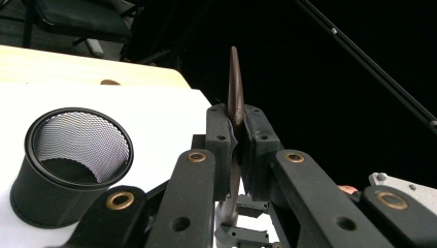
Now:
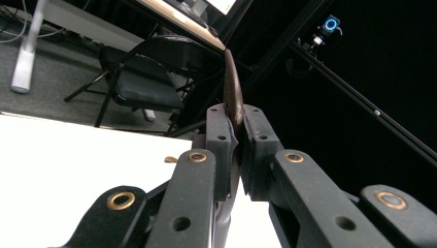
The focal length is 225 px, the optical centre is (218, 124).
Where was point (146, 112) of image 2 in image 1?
[91, 45]
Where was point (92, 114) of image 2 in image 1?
hidden
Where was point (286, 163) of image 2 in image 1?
on the gripper
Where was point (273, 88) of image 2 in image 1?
[232, 10]
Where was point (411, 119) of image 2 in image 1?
[365, 35]
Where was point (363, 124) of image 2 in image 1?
[321, 44]
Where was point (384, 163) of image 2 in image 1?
[337, 82]
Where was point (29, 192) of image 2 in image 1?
out of view
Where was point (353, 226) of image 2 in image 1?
on the gripper
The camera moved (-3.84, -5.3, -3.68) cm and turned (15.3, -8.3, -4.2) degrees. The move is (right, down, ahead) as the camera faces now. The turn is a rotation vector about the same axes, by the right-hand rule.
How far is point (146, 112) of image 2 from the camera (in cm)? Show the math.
In image 1: (91, 45)
Lens distortion: small
Corrected for the turn = (91, 45) rotated by (-15.3, 8.3, 4.2) degrees = (140, 104)
Disparity in y = 104 - 112 = -8 px, too small to triangulate
Depth: about 162.8 cm
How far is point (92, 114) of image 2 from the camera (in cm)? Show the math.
In image 1: hidden, so can't triangulate
Depth: about 134.4 cm
